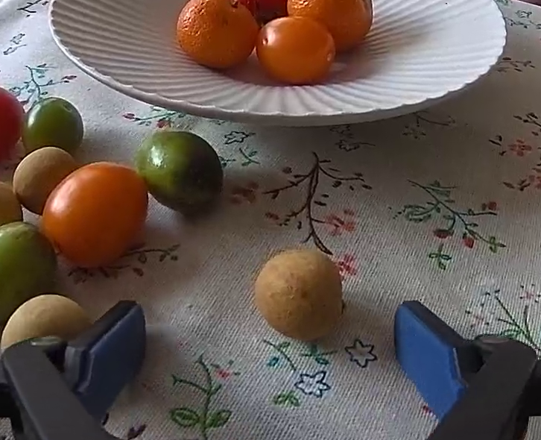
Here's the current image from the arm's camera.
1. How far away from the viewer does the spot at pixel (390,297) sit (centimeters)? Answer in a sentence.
Looking through the camera, the spot at pixel (390,297) is about 16.7 centimeters away.
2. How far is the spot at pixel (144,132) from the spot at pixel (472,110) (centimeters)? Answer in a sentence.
The distance separating the spot at pixel (144,132) and the spot at pixel (472,110) is roughly 14.4 centimeters.
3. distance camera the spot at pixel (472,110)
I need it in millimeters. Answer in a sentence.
The spot at pixel (472,110) appears at a camera distance of 236 millimeters.
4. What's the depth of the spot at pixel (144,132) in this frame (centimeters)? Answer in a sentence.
Relative to the camera, the spot at pixel (144,132) sits at a depth of 22.4 centimeters.
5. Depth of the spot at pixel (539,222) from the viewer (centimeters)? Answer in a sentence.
In this image, the depth of the spot at pixel (539,222) is roughly 18.6 centimeters.
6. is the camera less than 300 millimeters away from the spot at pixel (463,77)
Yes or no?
yes
